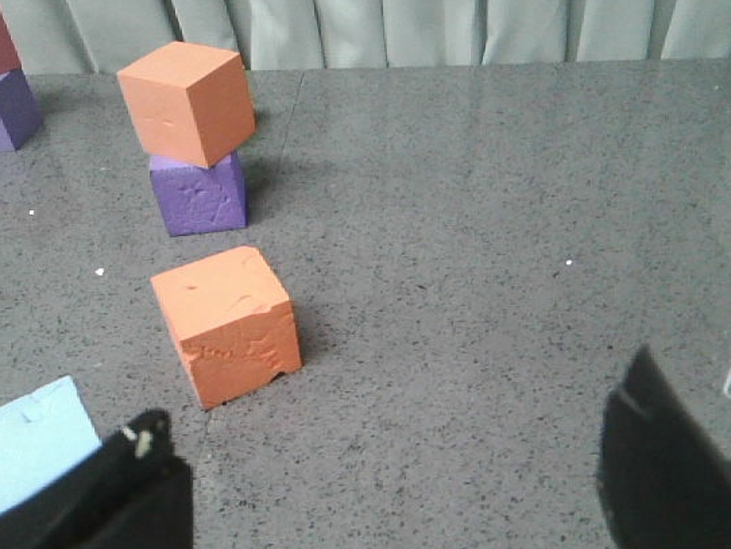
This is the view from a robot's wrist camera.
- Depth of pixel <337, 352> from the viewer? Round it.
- 41 centimetres
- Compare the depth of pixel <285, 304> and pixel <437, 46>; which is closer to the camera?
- pixel <285, 304>
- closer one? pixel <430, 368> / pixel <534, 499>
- pixel <534, 499>
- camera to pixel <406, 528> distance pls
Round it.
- 33 centimetres
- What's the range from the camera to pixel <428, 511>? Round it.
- 33 centimetres
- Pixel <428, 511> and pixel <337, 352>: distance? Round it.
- 12 centimetres
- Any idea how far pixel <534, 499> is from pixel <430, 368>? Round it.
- 10 centimetres
